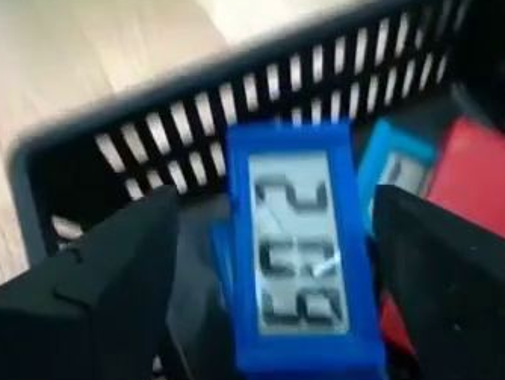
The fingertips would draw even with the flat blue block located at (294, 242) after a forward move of 1 centimetre.
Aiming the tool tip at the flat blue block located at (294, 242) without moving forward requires 1 centimetre to the right and 2 centimetres down.
